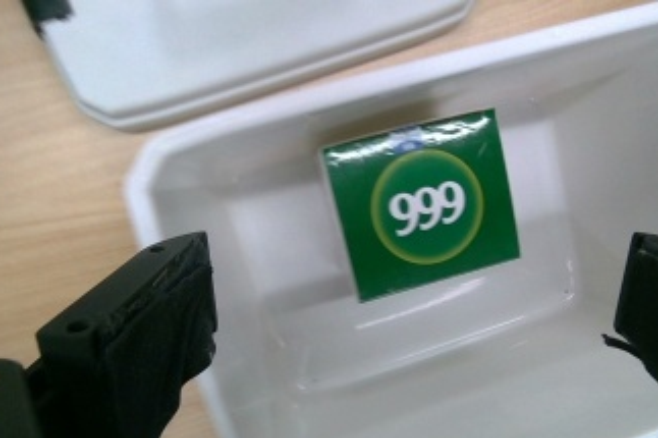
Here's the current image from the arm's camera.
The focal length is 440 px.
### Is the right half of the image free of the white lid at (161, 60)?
Yes.

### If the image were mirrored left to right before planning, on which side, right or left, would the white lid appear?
Right.

